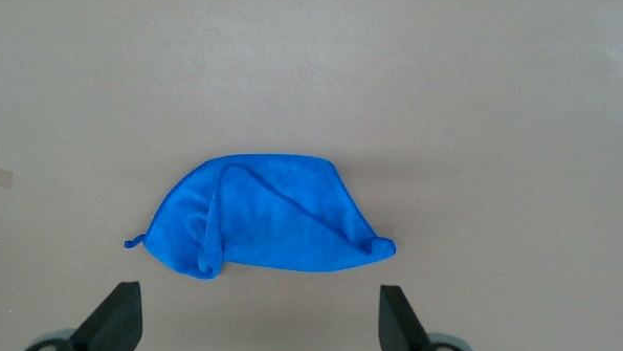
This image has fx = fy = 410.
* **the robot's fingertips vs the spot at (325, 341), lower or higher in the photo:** higher
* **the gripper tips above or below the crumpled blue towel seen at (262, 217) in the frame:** below
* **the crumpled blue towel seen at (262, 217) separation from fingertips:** 39 centimetres
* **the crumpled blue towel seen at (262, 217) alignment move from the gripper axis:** left by 2 centimetres and down by 8 centimetres
